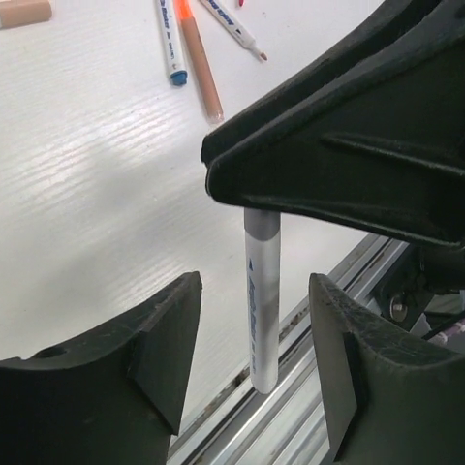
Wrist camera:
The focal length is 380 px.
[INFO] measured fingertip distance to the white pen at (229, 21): 257 mm
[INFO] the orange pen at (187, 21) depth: 289 mm
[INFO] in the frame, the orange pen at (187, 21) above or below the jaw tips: Above
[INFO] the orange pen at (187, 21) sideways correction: Left 56 mm
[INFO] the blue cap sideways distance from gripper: Left 61 mm
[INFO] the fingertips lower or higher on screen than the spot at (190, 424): Higher
